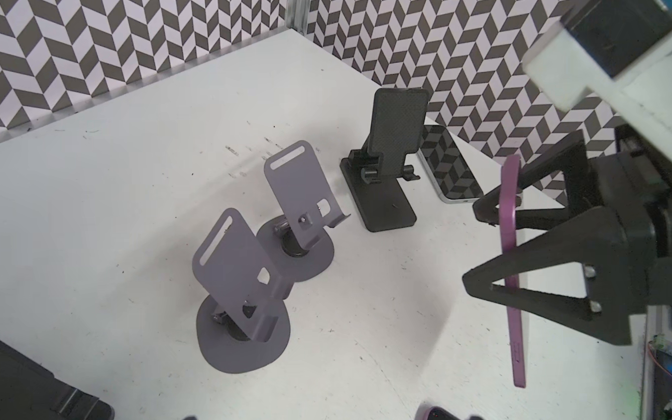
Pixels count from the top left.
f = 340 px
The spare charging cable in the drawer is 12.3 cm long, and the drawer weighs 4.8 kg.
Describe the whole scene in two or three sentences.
A black gripper holds a thin purple object, seen edge-on, above a white surface. Two grey stands with round bases and a black stand are on the surface, with a phone-like device lying near the black one. The backdrop has a black, white and grey geometric pattern.

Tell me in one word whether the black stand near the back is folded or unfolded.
Unfolded

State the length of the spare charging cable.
12.3 cm

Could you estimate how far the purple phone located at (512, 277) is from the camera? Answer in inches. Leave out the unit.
7.5

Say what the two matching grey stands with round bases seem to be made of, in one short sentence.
They seem to be made of metal with a matte grey finish.

